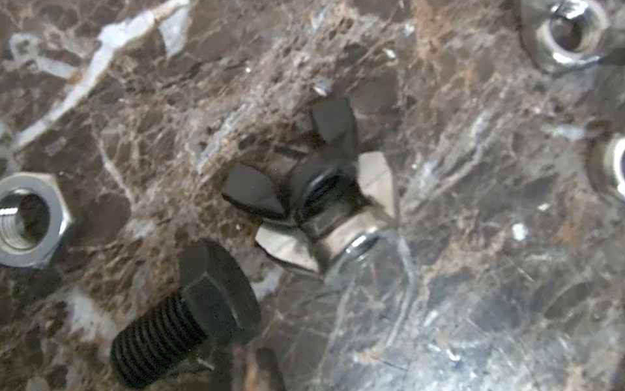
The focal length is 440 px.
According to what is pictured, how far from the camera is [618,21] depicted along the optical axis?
0.133 metres

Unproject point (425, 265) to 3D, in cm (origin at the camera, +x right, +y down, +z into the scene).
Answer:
(2.8, 1.6, 12.5)

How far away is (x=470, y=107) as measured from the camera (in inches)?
4.98

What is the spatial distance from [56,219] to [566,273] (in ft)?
0.431

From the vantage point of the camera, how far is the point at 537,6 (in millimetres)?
117

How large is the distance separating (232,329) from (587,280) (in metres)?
0.094

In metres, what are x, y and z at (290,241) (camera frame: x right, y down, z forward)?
(-0.006, 0.010, 0.115)

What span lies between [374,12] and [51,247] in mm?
102

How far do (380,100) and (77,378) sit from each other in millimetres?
104

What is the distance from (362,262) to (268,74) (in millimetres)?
53

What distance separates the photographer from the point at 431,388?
0.412 ft

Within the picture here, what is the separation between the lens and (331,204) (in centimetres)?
11.0

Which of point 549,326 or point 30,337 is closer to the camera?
point 30,337

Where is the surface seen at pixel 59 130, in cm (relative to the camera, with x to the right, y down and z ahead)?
(-6.9, -1.6, 10.9)

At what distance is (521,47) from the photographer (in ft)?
0.421

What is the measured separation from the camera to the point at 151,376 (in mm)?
107

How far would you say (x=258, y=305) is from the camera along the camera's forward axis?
11.8 cm

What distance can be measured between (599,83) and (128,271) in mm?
137

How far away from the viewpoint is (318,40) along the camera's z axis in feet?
0.393
